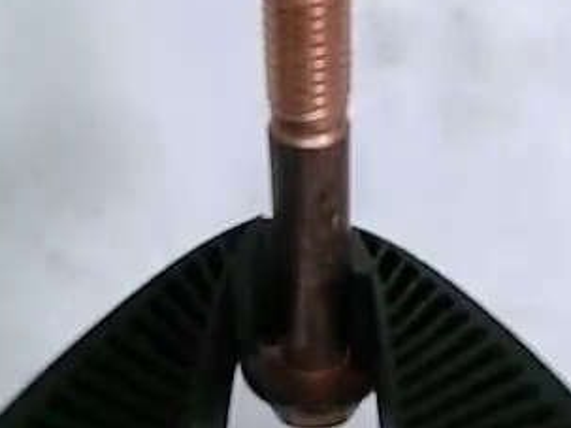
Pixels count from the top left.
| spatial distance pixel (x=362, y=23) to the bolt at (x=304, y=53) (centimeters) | 8.0 |
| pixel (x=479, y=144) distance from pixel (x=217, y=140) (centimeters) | 5.9 |
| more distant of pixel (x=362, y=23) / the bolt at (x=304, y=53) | pixel (x=362, y=23) |
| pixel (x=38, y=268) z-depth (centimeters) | 21.3 |
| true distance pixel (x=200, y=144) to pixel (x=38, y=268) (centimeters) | 5.3 |
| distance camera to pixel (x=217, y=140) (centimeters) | 19.3 |
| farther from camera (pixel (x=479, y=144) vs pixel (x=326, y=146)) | pixel (x=479, y=144) |
